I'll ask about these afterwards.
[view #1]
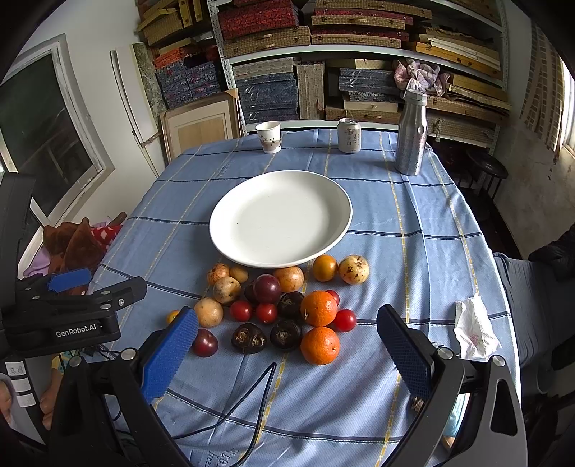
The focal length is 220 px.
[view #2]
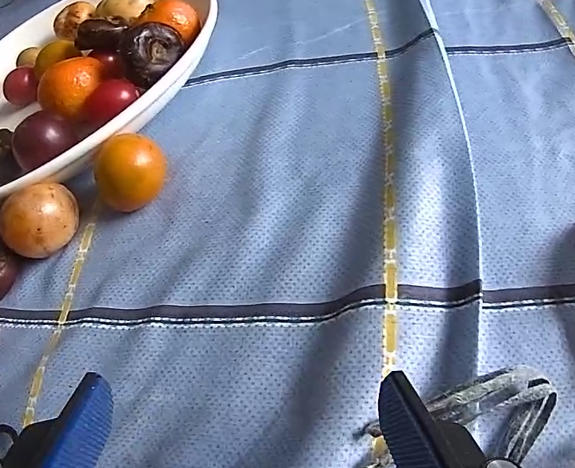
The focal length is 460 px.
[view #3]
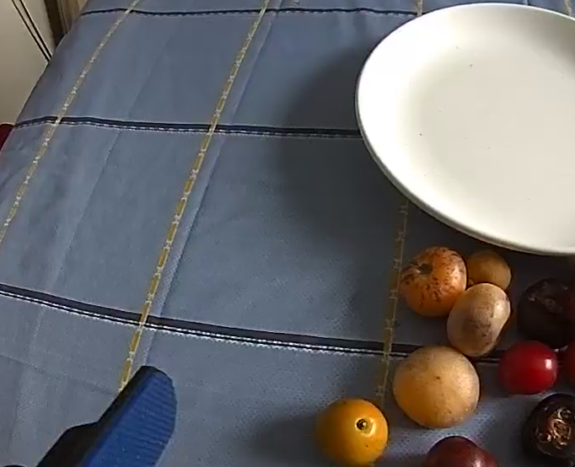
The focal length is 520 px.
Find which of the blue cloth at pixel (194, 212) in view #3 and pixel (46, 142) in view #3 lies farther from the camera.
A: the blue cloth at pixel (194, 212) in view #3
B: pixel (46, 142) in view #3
B
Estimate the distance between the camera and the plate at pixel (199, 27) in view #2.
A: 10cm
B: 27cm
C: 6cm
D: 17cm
B
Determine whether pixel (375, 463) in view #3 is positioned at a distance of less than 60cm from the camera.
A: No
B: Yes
B
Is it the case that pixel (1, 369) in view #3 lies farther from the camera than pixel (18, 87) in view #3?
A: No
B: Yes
A
